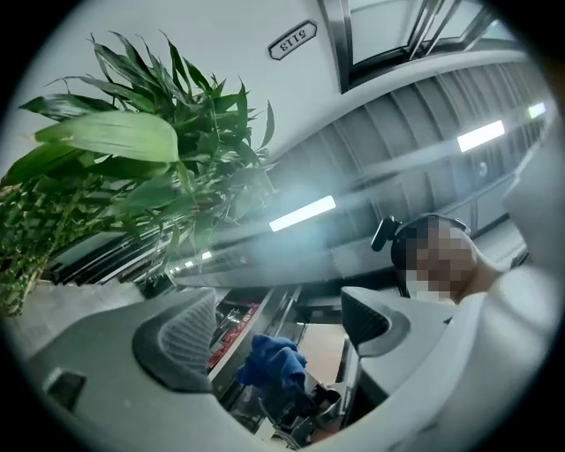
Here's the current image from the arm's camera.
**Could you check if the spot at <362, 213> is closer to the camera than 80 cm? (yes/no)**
No

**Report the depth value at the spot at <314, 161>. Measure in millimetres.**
1957 mm or so.

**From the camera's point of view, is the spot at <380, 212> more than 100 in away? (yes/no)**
No

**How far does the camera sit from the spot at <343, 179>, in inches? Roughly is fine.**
About 74 in from the camera.

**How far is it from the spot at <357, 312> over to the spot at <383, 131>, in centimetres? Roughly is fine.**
Roughly 229 cm in a straight line.

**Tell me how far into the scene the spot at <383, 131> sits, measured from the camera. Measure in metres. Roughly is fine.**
Around 1.34 m.

